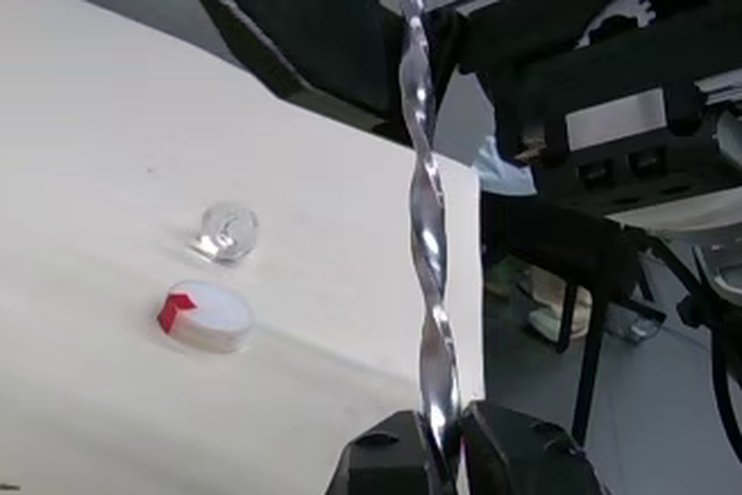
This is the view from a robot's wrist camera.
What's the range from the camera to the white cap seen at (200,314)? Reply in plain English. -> In camera coordinates, the white cap seen at (200,314) has a depth of 386 mm.
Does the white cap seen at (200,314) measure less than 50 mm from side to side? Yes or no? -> yes
